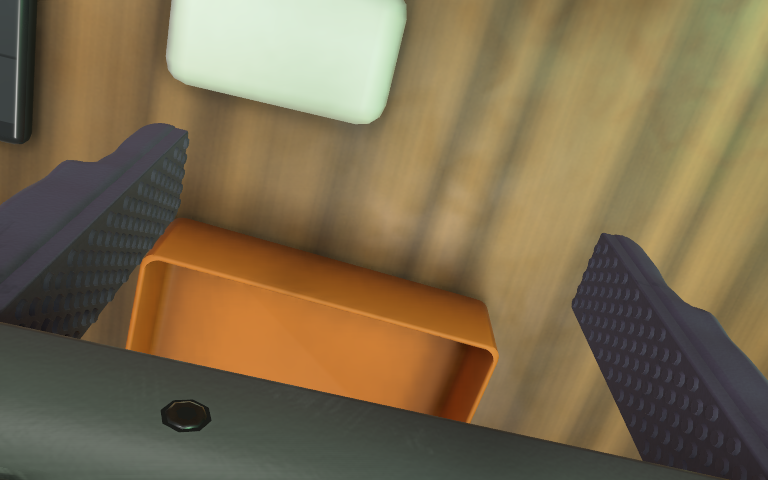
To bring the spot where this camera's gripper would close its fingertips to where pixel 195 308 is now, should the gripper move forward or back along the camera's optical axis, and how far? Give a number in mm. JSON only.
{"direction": "forward", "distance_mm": 203}

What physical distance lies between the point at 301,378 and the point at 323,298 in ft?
0.30

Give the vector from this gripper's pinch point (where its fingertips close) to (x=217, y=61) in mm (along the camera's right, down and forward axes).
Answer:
(-76, -76, 125)

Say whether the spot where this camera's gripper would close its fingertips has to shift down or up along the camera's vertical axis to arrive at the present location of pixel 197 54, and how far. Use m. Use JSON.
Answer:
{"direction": "up", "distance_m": 0.078}

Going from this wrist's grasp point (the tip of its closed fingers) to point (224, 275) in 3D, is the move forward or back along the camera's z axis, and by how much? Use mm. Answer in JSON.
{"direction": "forward", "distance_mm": 142}

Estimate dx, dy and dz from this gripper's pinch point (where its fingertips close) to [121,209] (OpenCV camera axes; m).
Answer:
(-0.053, -0.001, -0.051)

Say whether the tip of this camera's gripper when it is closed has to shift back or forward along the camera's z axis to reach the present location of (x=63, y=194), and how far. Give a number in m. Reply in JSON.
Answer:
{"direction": "back", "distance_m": 0.061}

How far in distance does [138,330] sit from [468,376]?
0.575ft

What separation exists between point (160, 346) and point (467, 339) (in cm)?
18.1

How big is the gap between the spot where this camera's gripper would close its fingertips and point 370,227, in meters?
0.18

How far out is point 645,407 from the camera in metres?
0.14

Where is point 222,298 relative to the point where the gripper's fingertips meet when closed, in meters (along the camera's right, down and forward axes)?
(-0.092, 0.037, 0.200)

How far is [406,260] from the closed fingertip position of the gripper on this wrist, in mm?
193

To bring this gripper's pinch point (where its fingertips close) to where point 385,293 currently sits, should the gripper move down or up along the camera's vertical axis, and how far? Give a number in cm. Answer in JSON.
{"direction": "down", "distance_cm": 3.2}

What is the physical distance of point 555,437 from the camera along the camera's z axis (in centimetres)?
42.7

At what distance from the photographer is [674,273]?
379 millimetres

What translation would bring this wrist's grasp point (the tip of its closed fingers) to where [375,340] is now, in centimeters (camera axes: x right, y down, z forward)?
(-0.6, 6.2, 21.0)

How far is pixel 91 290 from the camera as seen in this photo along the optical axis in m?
0.13

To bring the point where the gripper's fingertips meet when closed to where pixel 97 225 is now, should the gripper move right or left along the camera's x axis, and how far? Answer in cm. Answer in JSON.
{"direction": "left", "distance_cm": 5.2}

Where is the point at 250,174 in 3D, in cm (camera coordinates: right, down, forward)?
(-6.9, -3.4, 35.9)
